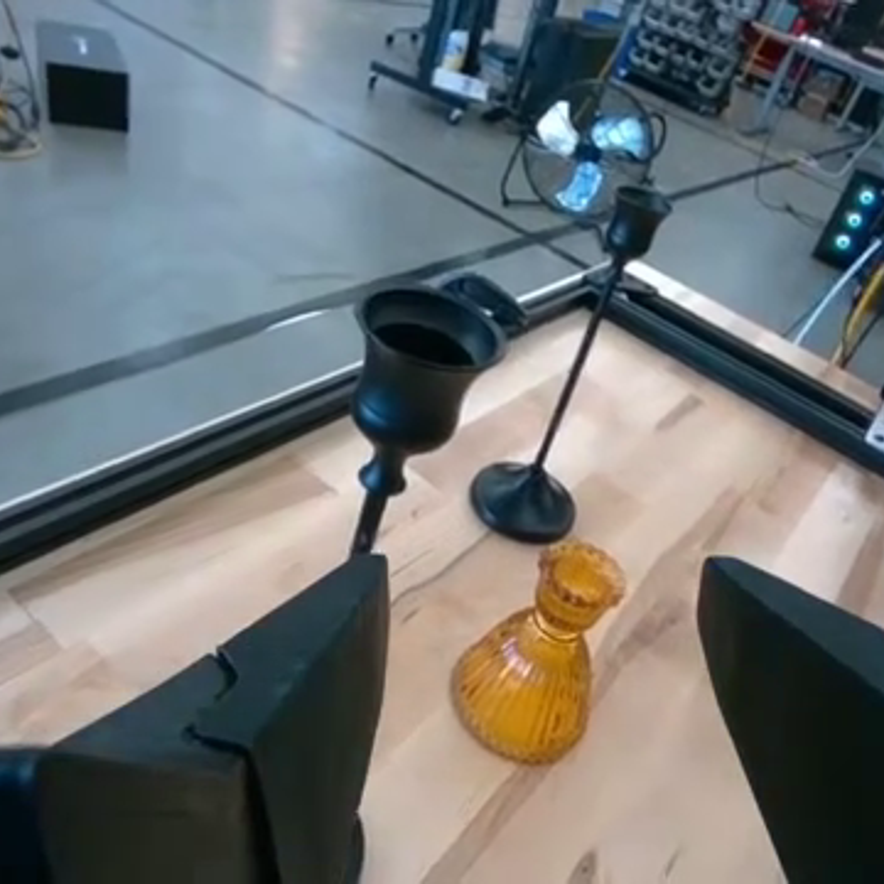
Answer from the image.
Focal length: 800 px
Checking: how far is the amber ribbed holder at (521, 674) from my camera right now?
359 mm.
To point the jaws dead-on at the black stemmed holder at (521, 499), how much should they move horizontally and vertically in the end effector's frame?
17 mm to the right and 140 mm down.
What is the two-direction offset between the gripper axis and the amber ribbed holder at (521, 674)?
10 mm to the right and 162 mm down.
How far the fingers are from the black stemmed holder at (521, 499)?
About 378 mm.
